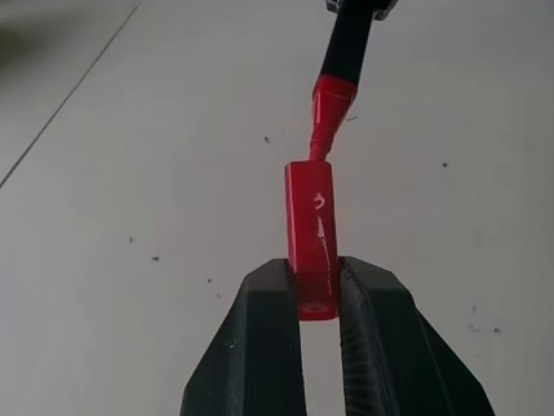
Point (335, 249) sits 0.10m from the camera.
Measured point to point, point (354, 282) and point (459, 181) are 0.13m apart.
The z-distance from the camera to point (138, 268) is 0.21m.
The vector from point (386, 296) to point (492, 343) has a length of 0.09m.
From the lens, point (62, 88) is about 0.36m away.
